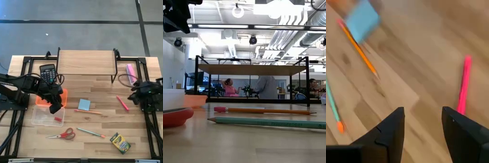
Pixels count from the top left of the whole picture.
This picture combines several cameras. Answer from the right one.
the pink-red pen at [463, 83] distance (gripper tips) = 15.3 cm
